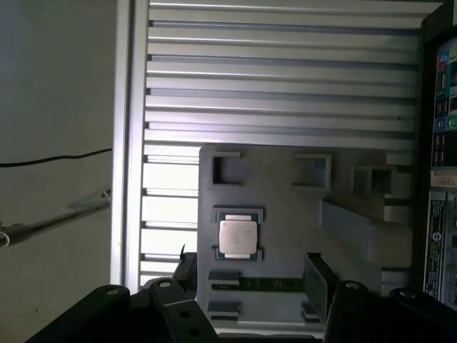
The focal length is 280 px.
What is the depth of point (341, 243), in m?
0.330
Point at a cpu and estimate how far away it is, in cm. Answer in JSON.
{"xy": [237, 236], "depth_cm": 31.6}
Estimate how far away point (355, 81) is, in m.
0.328
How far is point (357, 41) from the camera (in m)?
0.326
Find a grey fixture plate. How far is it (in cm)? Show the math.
Pixel: (286, 214)
Edge pixels: (287, 323), (292, 147)
Size in the image = sqrt((292 - 287)^2 + (323 - 147)^2) = 176 px
Real size: about 20.9 cm
Depth = focal length * real size / size in the image = 280 * 20.9 / 176 = 33.2 cm
